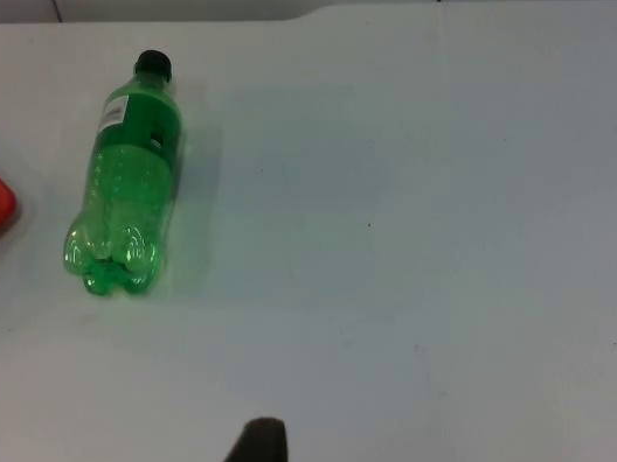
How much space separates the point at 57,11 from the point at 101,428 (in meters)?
0.499

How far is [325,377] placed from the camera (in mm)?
442

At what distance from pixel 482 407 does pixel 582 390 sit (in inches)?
2.47

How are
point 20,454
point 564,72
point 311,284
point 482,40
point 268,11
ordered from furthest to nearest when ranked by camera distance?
point 268,11 → point 482,40 → point 564,72 → point 311,284 → point 20,454

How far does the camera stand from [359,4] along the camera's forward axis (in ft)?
2.420

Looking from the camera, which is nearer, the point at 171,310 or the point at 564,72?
the point at 171,310

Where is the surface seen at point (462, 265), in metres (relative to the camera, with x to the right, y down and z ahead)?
(0.108, 0.024, 0.499)

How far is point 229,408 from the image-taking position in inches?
16.95

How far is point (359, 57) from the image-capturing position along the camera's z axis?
675 mm

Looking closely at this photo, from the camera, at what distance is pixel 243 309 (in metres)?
0.481

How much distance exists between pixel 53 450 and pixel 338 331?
18.7cm

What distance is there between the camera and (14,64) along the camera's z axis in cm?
69.2

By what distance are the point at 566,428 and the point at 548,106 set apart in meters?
0.303

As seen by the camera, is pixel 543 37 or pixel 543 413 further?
pixel 543 37

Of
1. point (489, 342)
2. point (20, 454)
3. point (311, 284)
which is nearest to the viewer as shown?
point (20, 454)

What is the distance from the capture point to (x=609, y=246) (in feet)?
1.654

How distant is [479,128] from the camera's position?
1.960ft

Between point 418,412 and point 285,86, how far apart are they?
0.341m

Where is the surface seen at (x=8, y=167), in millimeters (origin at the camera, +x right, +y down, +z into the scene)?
(-244, -51, 591)

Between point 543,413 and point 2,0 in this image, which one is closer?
point 543,413

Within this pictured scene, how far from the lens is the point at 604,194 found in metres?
0.539

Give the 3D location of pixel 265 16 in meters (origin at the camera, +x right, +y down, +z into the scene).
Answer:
(-0.044, -0.221, 0.755)

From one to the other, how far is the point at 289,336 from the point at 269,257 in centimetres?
7.1
